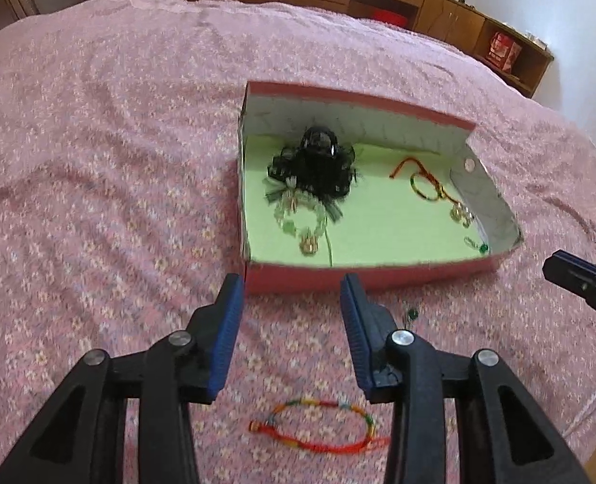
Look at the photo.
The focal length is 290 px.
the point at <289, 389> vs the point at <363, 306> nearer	the point at <363, 306>
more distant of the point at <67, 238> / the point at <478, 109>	the point at <478, 109>
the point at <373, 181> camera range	31 centimetres
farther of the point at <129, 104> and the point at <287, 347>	the point at <129, 104>
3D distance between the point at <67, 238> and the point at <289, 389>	21 centimetres
